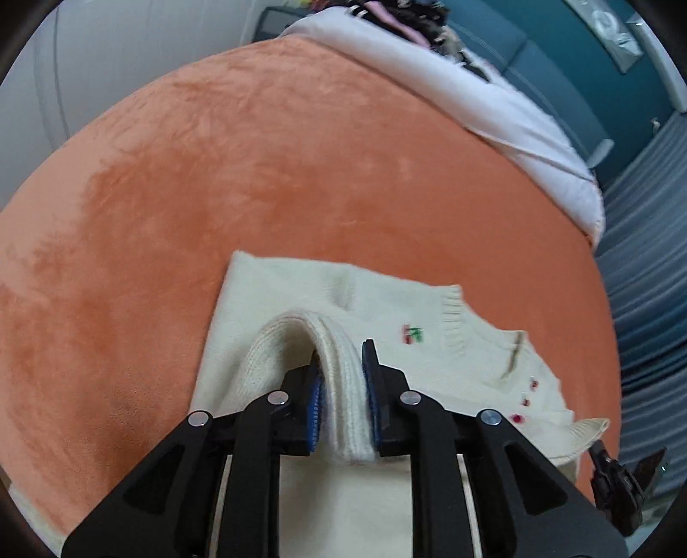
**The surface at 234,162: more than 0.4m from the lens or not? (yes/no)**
No

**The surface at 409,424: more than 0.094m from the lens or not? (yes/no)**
No

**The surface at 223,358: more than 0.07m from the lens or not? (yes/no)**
Yes

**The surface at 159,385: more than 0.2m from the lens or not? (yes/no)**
No

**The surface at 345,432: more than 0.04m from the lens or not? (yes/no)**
Yes

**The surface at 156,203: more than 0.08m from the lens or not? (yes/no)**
Yes

